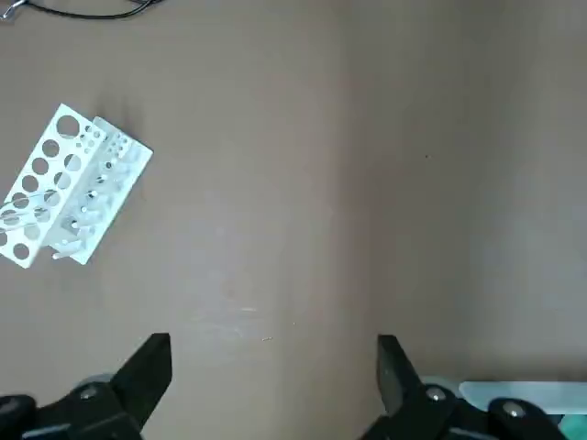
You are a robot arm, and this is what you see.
How far must the jaws travel forward to reach the level of the white perforated rack at (78,176)? Roughly is fine.
~32cm
Operator question: is the white perforated rack at (78,176) to the gripper's left in this view? Yes or no?
Yes
